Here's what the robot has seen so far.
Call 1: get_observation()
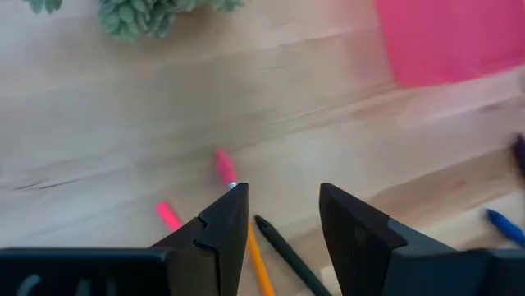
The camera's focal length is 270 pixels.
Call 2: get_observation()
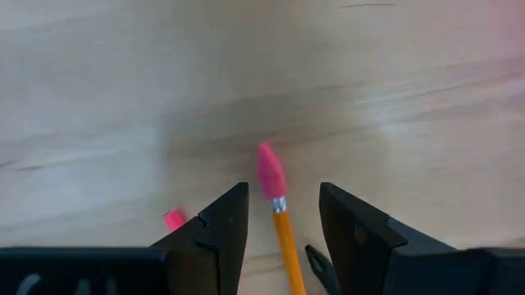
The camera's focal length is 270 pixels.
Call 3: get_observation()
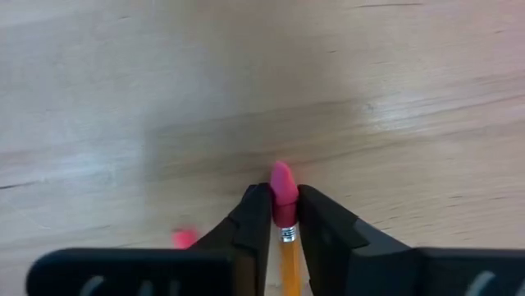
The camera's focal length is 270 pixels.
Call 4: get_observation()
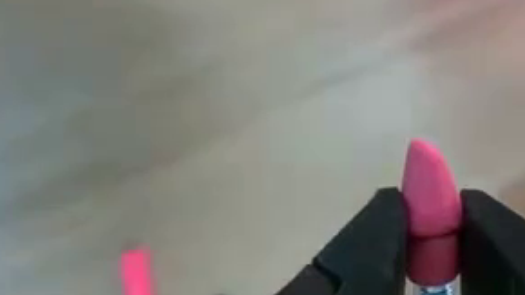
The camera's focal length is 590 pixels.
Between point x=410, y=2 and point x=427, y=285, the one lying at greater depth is point x=410, y=2.
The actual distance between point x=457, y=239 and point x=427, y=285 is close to 0.009 m.
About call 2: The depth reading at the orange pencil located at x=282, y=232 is 0.129 m.
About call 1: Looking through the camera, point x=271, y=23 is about 0.206 m away.
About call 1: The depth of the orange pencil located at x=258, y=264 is 0.201 m.
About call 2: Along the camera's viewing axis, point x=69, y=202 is 0.129 m out.
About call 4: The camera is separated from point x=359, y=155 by 0.216 m.
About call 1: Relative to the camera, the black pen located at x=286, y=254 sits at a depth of 0.204 m.
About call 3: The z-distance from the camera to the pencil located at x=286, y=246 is 0.105 m.
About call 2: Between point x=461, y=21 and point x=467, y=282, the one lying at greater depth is point x=461, y=21.
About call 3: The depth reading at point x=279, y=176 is 0.099 m.
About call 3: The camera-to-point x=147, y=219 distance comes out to 0.112 m.
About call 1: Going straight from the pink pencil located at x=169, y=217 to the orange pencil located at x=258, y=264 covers 0.076 m.
